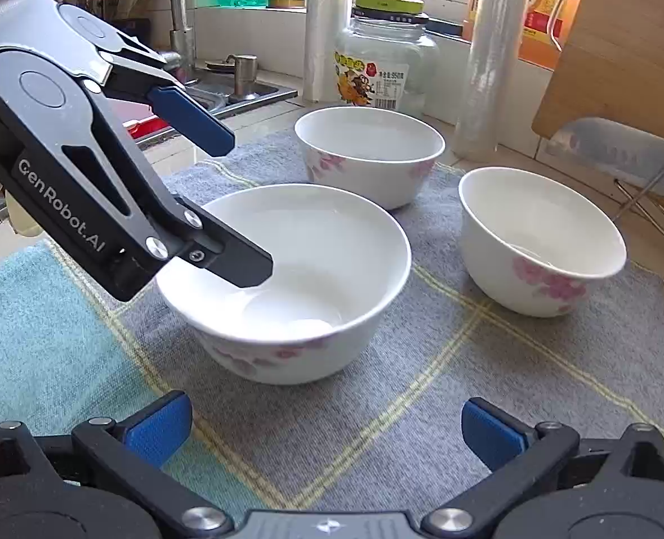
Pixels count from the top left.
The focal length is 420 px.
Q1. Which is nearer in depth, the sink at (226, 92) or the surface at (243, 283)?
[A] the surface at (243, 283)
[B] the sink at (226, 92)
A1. [A] the surface at (243, 283)

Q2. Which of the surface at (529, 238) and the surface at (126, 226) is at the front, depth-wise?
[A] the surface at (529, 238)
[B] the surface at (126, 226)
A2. [B] the surface at (126, 226)

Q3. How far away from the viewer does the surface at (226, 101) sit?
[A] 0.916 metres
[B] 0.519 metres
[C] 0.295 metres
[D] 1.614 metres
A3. [B] 0.519 metres

